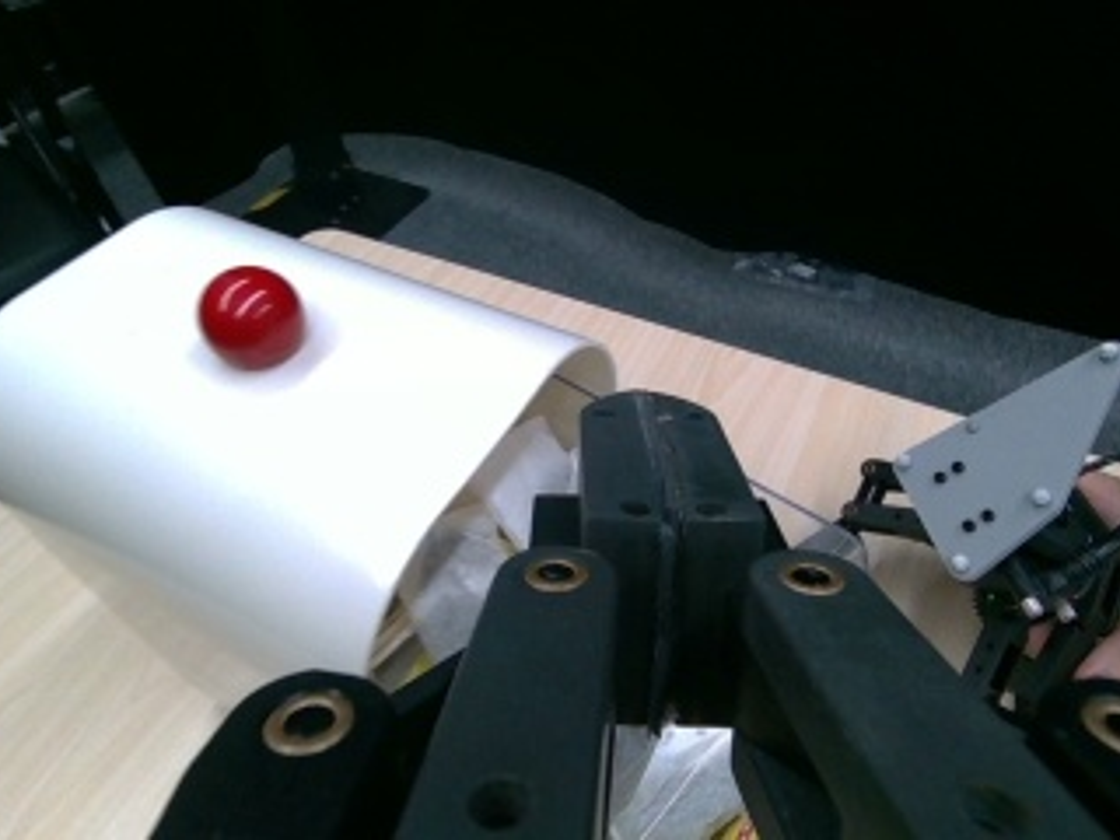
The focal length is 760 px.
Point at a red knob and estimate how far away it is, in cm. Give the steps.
Position in the image: (253, 316)
Endpoints: (252, 267), (252, 369)
Apparent size = 369 - 267 = 102 px
Real size: about 2.6 cm
Depth = focal length * real size / apparent size = 760 * 2.6 / 102 = 19.4 cm
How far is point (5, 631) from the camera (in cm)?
38.7
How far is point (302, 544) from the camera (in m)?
0.172
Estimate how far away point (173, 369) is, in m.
0.200
